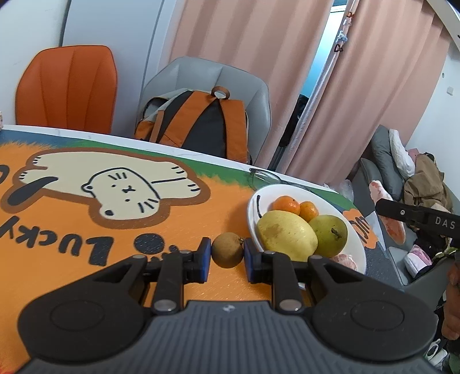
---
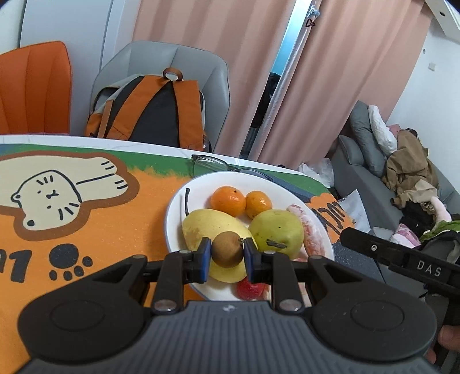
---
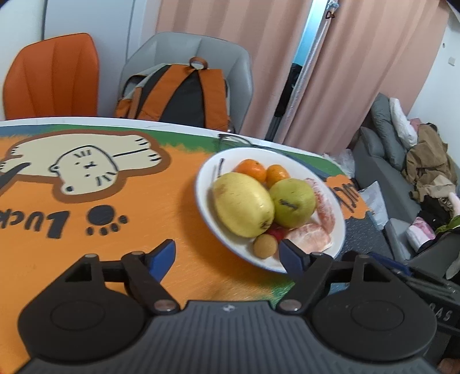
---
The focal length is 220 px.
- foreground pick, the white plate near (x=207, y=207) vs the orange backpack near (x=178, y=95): The white plate.
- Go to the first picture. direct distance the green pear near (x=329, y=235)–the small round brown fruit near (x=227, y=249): 167 millimeters.
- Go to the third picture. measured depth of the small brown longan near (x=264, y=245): 218 millimeters.
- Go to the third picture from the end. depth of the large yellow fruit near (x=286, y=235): 235 millimeters.
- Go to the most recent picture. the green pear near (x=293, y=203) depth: 221 millimeters.
